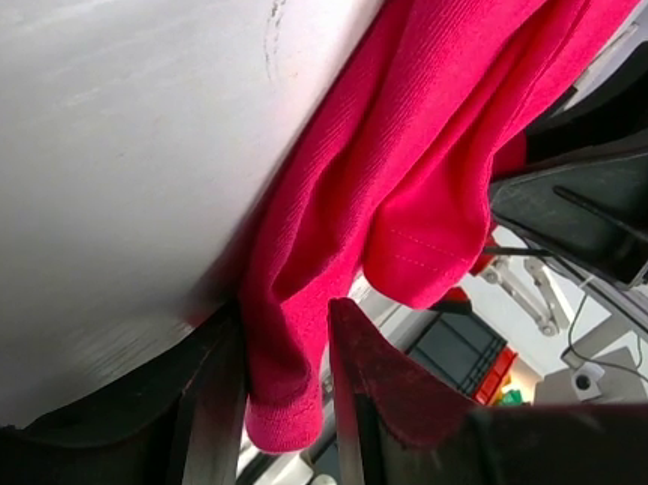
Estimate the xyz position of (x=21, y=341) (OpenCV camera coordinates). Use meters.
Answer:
(-0.040, 0.013, 0.076)

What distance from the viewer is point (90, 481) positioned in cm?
5.2

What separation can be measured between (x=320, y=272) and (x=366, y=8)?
61mm

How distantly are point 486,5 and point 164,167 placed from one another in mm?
55

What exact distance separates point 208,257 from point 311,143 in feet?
0.096

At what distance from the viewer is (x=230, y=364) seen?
0.417ft

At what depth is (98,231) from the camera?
72mm

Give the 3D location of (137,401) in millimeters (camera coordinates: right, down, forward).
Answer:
(-26, 22, 80)

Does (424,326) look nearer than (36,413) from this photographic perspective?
No

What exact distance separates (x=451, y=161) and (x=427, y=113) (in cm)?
7.1

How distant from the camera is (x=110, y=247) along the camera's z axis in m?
0.077

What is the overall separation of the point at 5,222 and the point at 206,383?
5.1cm

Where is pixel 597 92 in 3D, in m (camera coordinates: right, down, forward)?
(0.128, -0.071, 0.278)

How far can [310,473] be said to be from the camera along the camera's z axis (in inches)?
41.63

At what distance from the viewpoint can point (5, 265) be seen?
0.061 meters

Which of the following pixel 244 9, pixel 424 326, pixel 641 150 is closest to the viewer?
pixel 244 9

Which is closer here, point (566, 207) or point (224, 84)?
point (224, 84)

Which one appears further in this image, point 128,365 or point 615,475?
point 128,365

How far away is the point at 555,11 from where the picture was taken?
0.485ft

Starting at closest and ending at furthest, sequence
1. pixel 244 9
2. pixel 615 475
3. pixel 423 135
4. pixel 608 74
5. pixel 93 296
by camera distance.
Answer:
pixel 615 475 → pixel 244 9 → pixel 93 296 → pixel 423 135 → pixel 608 74

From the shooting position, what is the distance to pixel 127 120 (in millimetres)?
61

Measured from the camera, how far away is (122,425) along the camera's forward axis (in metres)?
0.069

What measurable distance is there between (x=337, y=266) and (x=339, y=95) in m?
0.058
